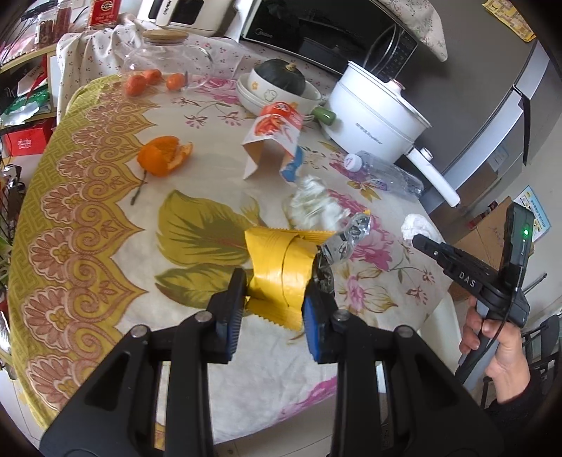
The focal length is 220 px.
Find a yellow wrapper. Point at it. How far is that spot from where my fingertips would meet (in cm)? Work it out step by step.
Where the fingertips would meet: pixel (271, 277), depth ≈ 13.1 cm
Yellow wrapper: pixel (281, 254), depth ≈ 11.0 cm
Ahead = object depth − fingertip depth = 11.0 − 13.1 = -2.1 cm
Right of the fingertips ≈ 0.5 cm
Down from the fingertips ≈ -1.8 cm
Distance = √(ahead² + right² + down²) = √((-2.1)² + 0.5² + (-1.8)²) = 2.8 cm
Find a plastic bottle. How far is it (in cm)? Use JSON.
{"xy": [364, 167], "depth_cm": 34.7}
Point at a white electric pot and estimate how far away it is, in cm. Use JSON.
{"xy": [375, 121], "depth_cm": 34.3}
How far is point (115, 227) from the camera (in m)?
0.16
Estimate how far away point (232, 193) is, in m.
0.25
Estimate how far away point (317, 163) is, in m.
0.36
